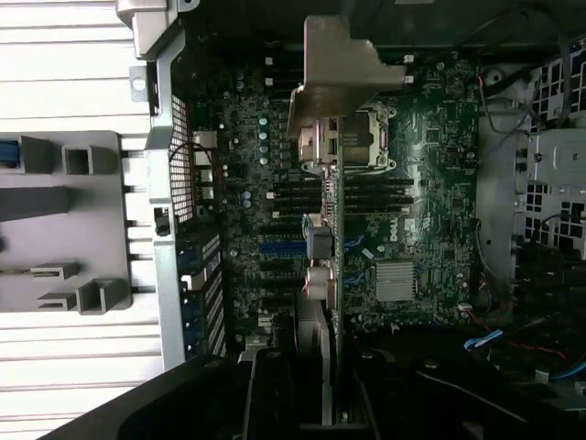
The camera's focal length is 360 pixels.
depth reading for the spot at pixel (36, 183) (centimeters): 40.2
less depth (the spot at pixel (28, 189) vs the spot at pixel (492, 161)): spot at pixel (28, 189)
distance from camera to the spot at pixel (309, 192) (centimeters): 39.3
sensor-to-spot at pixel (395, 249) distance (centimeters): 40.5
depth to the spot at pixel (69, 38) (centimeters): 38.8
